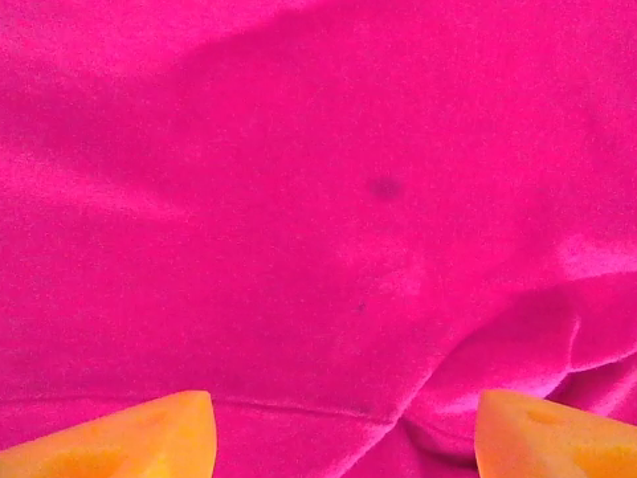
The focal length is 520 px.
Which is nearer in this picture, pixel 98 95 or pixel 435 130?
pixel 98 95

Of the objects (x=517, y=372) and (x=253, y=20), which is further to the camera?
(x=517, y=372)

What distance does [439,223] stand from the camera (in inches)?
6.36

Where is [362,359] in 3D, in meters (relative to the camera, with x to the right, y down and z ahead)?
(0.014, 0.039, 0.169)

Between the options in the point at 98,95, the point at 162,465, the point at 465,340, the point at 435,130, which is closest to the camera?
the point at 162,465

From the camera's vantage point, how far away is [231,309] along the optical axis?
0.152m

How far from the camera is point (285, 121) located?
0.453 ft

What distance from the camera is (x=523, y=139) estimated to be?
0.526ft

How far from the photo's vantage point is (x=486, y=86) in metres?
0.151

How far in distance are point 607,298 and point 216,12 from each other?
0.542 feet

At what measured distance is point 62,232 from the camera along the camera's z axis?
0.133 meters

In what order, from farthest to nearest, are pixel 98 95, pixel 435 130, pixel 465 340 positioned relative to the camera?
pixel 465 340, pixel 435 130, pixel 98 95

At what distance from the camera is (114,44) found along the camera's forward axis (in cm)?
12.2

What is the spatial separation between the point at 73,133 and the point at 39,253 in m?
0.032

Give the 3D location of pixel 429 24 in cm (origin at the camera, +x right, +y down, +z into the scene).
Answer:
(3.1, -5.9, 14.0)

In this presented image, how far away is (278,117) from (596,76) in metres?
0.103

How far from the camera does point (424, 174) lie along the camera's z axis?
0.508 feet

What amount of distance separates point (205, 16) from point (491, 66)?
82 millimetres

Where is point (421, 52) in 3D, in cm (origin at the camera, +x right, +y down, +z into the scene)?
(2.9, -5.2, 14.2)

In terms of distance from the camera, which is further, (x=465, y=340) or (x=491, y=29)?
(x=465, y=340)

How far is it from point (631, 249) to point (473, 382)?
0.073 metres

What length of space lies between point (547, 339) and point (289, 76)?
12.7cm

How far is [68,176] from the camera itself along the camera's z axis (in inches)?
5.00
